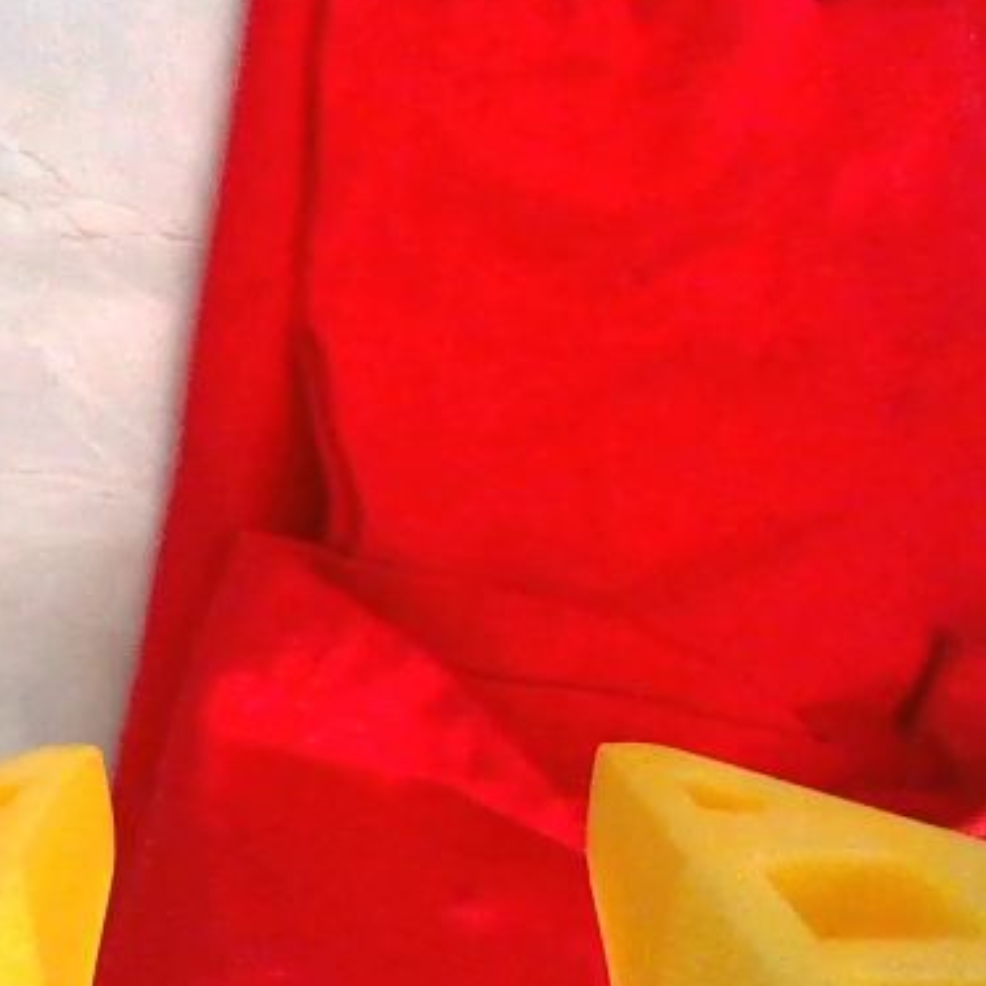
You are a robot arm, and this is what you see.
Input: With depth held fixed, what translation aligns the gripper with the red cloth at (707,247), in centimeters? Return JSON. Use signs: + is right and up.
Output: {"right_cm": 7.2, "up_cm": 1.1}
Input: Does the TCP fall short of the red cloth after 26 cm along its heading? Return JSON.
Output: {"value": false}
